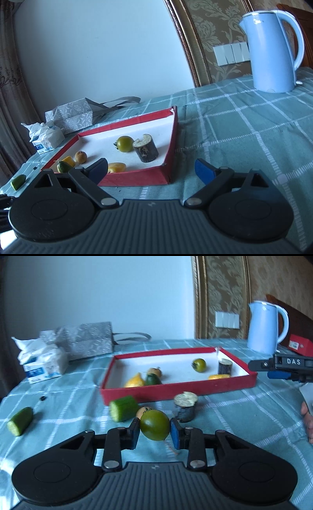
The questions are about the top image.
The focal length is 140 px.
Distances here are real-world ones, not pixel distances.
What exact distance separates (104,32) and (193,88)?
0.57 m

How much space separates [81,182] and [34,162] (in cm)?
58.1

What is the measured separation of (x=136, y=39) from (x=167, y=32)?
6.30 inches

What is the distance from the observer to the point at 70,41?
71.2 centimetres

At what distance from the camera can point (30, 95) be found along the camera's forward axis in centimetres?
94.7

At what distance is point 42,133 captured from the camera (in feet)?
1.57

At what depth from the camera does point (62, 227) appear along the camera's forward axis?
35mm

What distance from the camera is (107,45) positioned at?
2.289 feet

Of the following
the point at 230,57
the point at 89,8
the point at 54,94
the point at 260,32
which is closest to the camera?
the point at 260,32

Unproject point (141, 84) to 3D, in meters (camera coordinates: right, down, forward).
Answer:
(-0.047, -0.217, 0.762)

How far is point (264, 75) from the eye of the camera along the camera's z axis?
0.29m

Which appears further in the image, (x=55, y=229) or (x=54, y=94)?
(x=54, y=94)

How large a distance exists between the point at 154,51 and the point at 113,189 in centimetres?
66.6

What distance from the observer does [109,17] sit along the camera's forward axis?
618 mm

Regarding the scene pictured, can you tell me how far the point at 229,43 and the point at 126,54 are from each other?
1.705 feet

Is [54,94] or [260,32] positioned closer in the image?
[260,32]

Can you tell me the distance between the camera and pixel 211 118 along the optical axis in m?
0.29

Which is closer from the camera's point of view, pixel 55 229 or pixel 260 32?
pixel 55 229

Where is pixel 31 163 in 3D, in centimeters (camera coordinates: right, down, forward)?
(-48.9, 15.9, 43.5)

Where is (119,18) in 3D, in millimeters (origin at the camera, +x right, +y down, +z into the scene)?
(-165, -563, 615)

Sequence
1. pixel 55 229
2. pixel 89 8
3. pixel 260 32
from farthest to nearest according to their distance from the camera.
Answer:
pixel 89 8, pixel 260 32, pixel 55 229

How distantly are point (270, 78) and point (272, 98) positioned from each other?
2.39 inches

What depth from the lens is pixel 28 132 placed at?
32.79 inches
